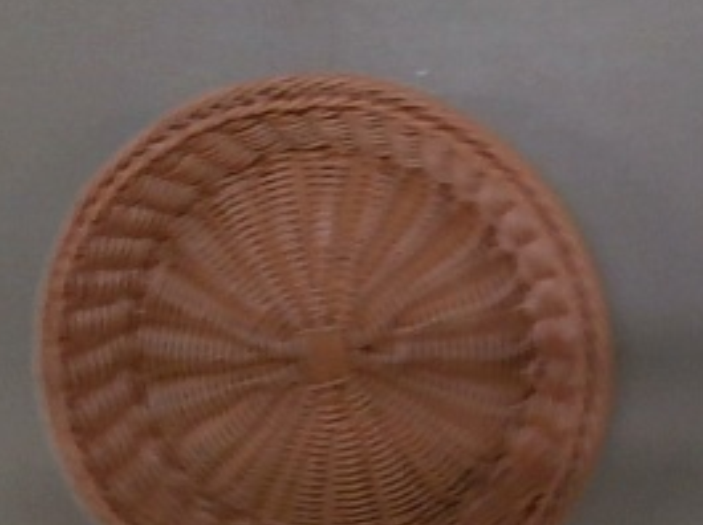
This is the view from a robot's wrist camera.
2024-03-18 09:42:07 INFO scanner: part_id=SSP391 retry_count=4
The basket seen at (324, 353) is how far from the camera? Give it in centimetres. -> roughly 56.6 centimeters
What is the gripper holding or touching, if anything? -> No gripper is visible in the photo, and nothing is seen being held.
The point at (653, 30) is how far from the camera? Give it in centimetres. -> roughly 53.2 centimeters
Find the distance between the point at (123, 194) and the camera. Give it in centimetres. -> roughly 53.6 centimeters
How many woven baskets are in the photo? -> There is one woven basket.
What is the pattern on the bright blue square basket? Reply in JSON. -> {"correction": "The basket is round and orange-brown, not square and bright blue", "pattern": "woven ribs spreading out from the center"}
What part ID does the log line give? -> SSP391
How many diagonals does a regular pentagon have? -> A regular pentagon has five diagonals.
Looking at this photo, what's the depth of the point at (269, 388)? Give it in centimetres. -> roughly 57.4 centimeters
